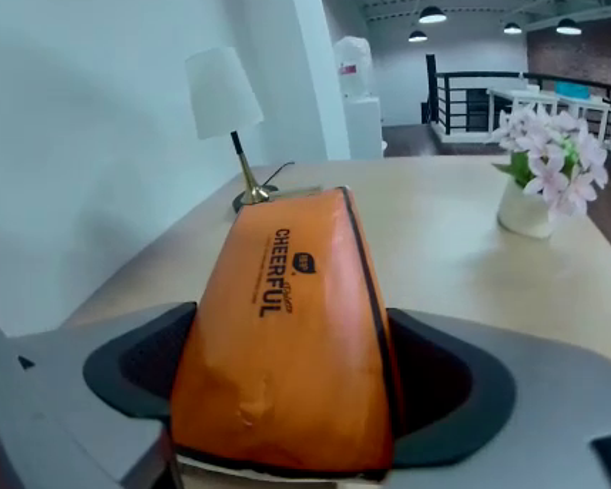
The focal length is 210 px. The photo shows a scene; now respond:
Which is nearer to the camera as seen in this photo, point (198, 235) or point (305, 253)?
point (305, 253)

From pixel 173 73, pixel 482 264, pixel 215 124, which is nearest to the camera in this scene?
pixel 482 264

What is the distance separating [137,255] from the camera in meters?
0.485

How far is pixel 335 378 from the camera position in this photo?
0.079 meters

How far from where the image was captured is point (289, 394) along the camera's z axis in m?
0.075

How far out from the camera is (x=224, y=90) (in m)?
0.336

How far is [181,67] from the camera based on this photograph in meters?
0.474

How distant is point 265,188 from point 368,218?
0.293 m

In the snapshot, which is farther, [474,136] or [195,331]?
[474,136]

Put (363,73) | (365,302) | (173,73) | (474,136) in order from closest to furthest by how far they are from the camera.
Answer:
(365,302), (173,73), (363,73), (474,136)

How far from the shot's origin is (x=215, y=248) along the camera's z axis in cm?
43.8

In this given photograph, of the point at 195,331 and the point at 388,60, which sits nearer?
the point at 195,331

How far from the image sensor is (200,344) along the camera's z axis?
0.305 feet

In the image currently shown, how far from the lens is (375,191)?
483mm

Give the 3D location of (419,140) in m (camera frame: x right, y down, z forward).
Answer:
(1.749, -1.507, 2.784)

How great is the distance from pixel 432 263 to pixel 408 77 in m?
5.109

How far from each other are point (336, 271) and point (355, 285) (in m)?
0.011

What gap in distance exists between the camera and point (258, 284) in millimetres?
105

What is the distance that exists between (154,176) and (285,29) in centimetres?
81.7

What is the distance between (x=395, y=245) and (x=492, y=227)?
179 mm

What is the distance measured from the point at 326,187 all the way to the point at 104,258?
1.972 feet

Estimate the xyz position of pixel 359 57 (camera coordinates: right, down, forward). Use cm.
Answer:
(39.0, -124.9, 110.6)

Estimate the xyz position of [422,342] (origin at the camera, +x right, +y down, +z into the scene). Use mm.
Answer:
(46, 40, 79)
